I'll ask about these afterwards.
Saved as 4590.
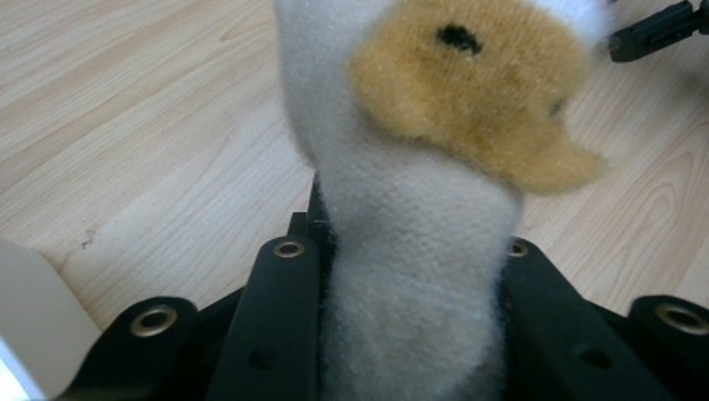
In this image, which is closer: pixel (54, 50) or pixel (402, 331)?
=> pixel (402, 331)
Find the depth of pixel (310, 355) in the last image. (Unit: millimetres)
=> 53
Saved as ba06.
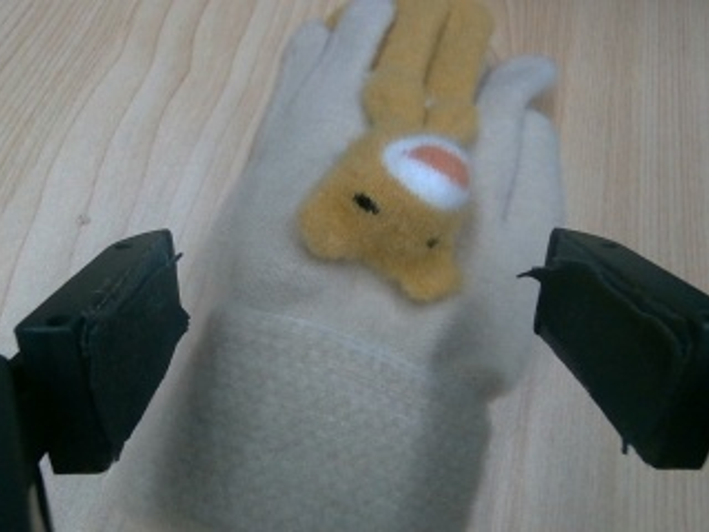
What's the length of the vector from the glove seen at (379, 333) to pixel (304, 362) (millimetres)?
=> 18
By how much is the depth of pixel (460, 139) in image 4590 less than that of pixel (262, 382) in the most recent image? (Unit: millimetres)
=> 35
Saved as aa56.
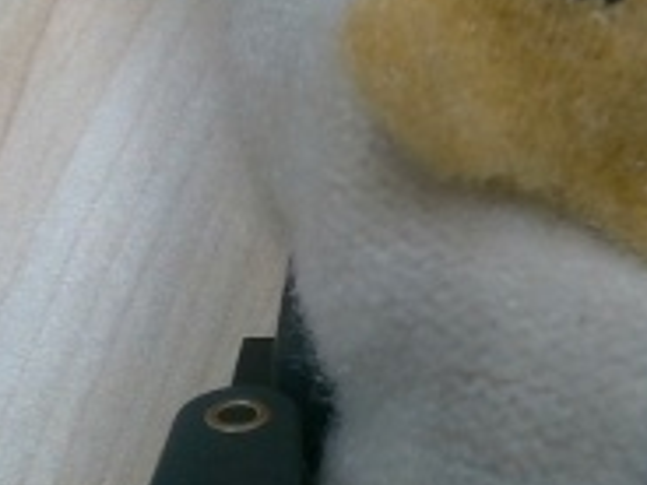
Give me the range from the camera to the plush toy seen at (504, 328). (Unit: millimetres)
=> 64
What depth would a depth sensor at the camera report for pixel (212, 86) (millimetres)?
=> 137
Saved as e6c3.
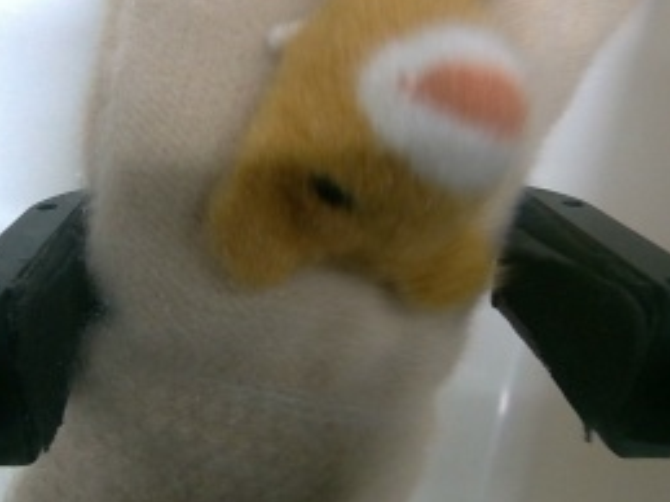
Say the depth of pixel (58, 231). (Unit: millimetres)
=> 81
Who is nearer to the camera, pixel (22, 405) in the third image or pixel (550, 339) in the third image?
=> pixel (550, 339) in the third image
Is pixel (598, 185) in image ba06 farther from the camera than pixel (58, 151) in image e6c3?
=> yep
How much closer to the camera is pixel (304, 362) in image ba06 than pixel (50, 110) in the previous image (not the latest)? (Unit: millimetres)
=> 34
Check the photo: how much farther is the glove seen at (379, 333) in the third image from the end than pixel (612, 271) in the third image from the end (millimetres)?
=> 23
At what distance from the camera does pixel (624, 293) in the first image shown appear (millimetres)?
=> 225
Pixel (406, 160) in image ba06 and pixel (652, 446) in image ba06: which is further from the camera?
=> pixel (406, 160) in image ba06
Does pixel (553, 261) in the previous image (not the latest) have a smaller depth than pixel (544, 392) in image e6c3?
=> yep
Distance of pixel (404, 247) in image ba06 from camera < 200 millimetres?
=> yep
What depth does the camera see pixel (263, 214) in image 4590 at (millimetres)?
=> 214
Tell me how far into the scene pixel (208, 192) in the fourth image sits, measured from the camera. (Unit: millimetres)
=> 76
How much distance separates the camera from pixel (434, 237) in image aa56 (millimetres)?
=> 67
